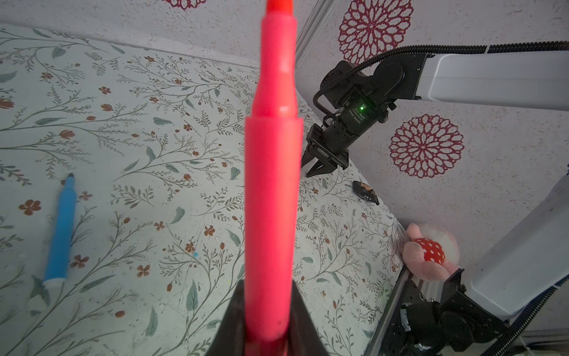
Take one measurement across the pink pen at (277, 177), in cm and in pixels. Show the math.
True size ≈ 1.5 cm
Endpoints: (244, 177), (299, 178)
Size in the image = √((299 - 244)² + (178 - 177)²) = 55 px
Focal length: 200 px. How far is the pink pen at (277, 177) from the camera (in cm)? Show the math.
Distance from the camera = focal length · true size / size in the image = 200 · 1.5 / 55 = 5.5 cm
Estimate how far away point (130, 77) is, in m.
0.389
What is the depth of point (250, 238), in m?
0.059
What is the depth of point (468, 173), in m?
0.518
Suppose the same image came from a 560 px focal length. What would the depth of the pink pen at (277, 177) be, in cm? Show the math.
Distance from the camera = focal length · true size / size in the image = 560 · 1.5 / 55 = 15.3 cm
